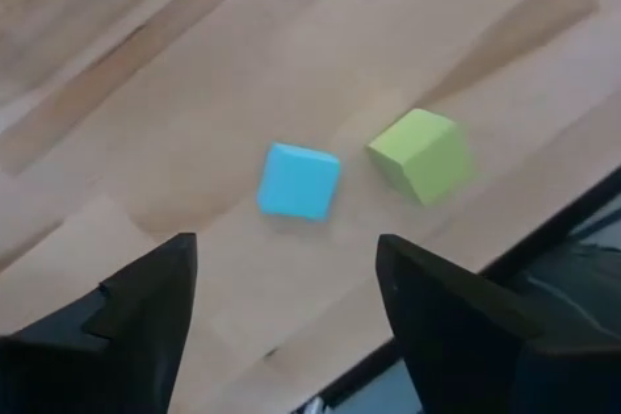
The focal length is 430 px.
Operator: Approach-axis distance from fingertips to the yellow-green block at (420, 154), please. I need it in centimeters. Answer in JSON.
Robot: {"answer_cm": 7.9}
Operator: how much left or right till im lined up with the yellow-green block at (420, 154)
I need it in centimeters. Answer in JSON. Count right as positive.
Robot: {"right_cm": 6.0}
Operator: If I wanted my jaws lined up with the teal block at (299, 180), how far would I slide sideways? I need it in centimeters. Answer in JSON. Use signs: + is right.
Robot: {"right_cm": 1.0}
